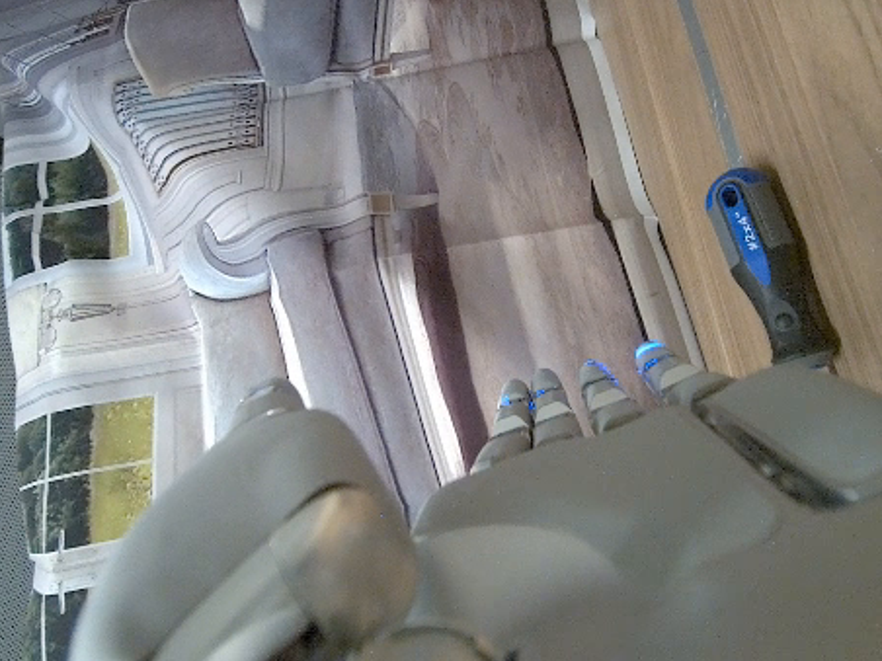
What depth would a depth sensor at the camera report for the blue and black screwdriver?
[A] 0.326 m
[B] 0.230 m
[B] 0.230 m

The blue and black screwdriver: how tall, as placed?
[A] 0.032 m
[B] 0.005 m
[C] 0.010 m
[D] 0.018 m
[A] 0.032 m

